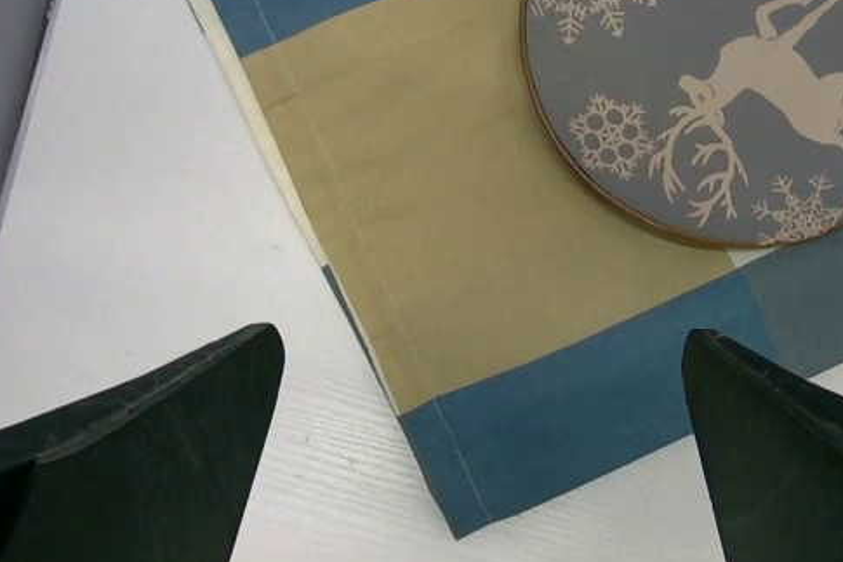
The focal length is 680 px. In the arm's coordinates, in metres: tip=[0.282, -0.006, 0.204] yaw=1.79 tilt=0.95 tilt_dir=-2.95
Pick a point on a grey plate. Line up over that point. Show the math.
Grey plate: at (744, 13)
Spot straight below the gripper: (482, 321)
Gap right in the image ~ 0.129 m
Gap up in the image ~ 0.155 m
Image right, in the arm's axes = (cos(yaw), sin(yaw)) = (cos(1.79), sin(1.79)) = (-0.217, 0.976)
Image up, in the arm's axes = (-sin(yaw), cos(yaw)) = (-0.976, -0.217)
Move = gap right * image right + gap up * image up = 0.129 * (-0.217, 0.976) + 0.155 * (-0.976, -0.217) = (-0.179, 0.092) m
Target = tip + move = (0.282, -0.006) + (-0.179, 0.092) = (0.103, 0.086) m
Length of the move = sqrt((-0.179)**2 + 0.092**2) = 0.201 m
Lined up already (within 0.02 m)? 0.201 >= 0.02, so no
